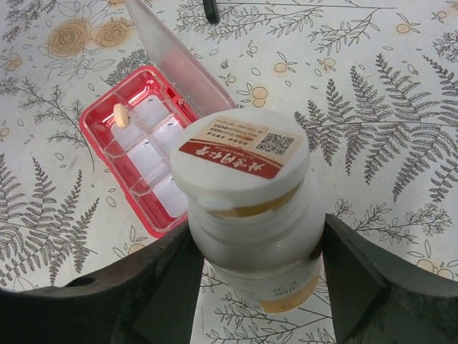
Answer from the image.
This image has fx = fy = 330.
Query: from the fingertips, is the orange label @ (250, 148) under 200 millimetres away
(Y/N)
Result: Y
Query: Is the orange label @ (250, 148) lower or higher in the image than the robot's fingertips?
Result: higher
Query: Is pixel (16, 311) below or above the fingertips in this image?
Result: below
